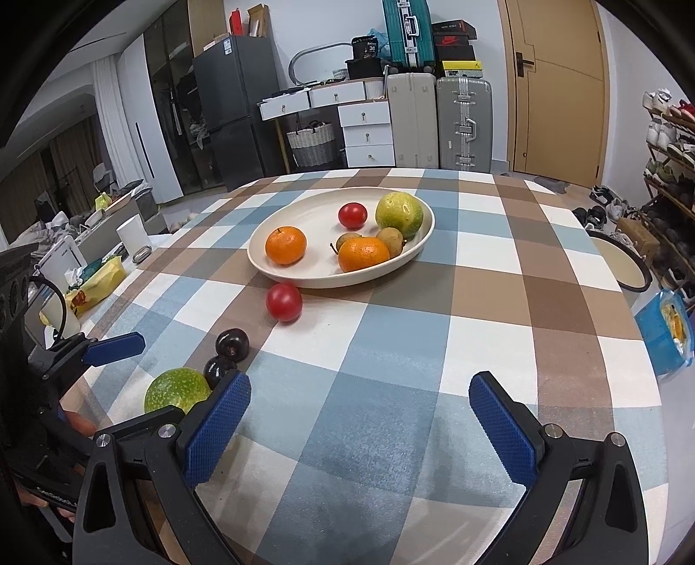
1. What's the range from the camera to the plate at x=278, y=265? Answer in cm. Format: JSON
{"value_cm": 26.2}
2. Would you say the point at x=427, y=194 sits under 60 cm away from the camera? Format: JSON
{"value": true}
3. Depth ordering question: the point at x=157, y=157 in front of the point at x=272, y=450 relative to the camera? Format: JSON
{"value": false}
4. how far between the point at x=157, y=157 and the plate at x=278, y=265
Answer in cm. Format: JSON
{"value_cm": 364.1}
5. The point at x=282, y=193 — depth? Answer in cm. Format: JSON
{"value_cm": 46.3}
6. Which has more distance from the camera: the point at x=554, y=127 or the point at x=352, y=298? Format: JSON
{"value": "point at x=554, y=127"}
7. How much is the distance from the point at x=554, y=127 to the point at x=427, y=194? Answer in cm. Format: JSON
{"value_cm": 243.3}
